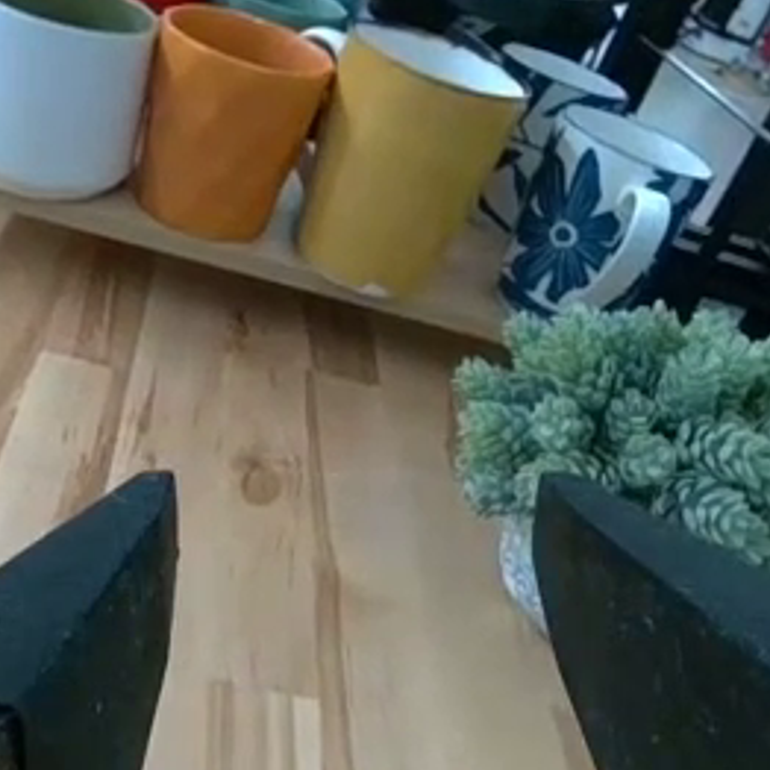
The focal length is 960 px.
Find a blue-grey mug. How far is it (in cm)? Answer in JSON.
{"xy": [618, 180], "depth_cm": 47.3}
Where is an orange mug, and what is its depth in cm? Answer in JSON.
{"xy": [239, 74], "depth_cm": 44.2}
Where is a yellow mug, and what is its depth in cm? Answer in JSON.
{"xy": [424, 98], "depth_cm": 44.9}
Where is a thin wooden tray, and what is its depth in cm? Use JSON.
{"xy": [457, 304], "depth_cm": 52.9}
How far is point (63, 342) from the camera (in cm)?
46.4
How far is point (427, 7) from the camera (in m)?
0.534
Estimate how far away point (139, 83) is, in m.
0.466
